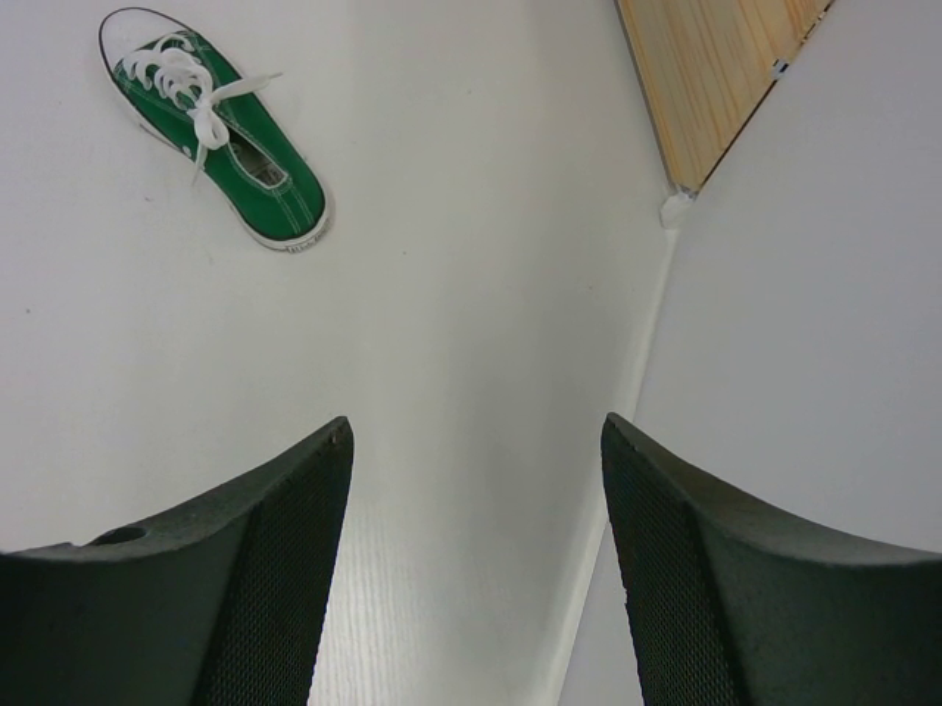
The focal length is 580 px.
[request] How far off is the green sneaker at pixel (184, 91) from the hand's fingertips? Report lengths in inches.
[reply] ~15.3 inches
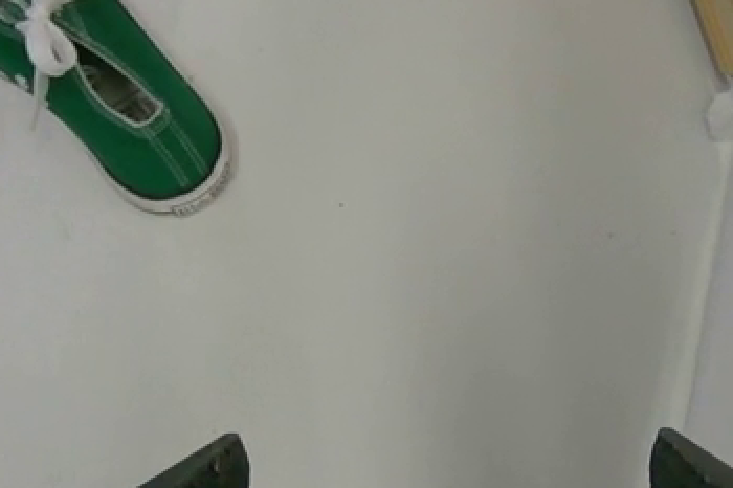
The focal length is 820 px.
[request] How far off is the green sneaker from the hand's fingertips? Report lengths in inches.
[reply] ~14.1 inches
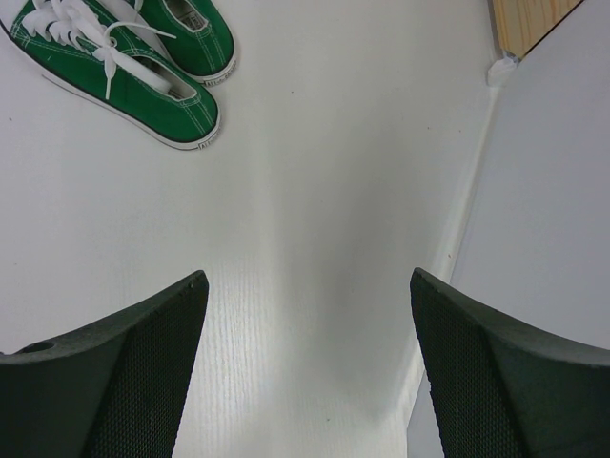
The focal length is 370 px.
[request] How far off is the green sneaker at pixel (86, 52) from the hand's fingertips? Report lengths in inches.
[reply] ~12.5 inches
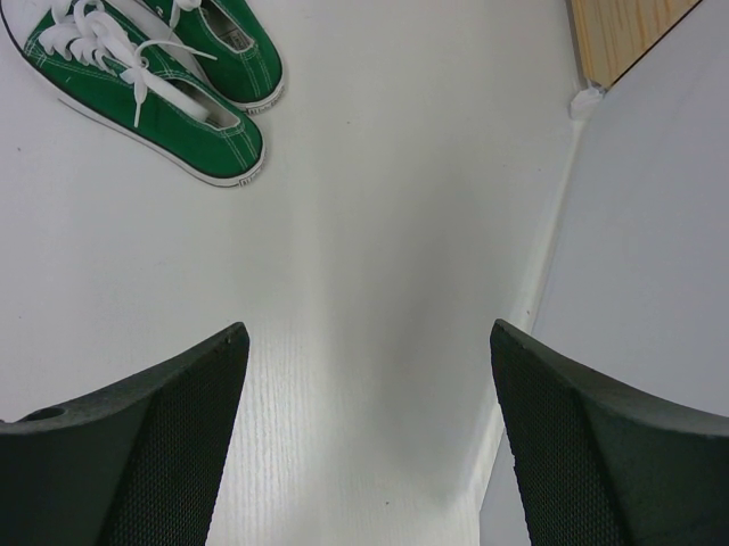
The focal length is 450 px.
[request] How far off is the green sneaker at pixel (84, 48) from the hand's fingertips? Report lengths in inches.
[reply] ~13.5 inches
